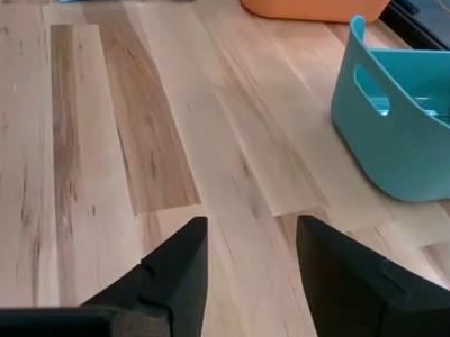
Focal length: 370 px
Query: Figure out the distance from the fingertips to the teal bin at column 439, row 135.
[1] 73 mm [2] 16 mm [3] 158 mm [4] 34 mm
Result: 3
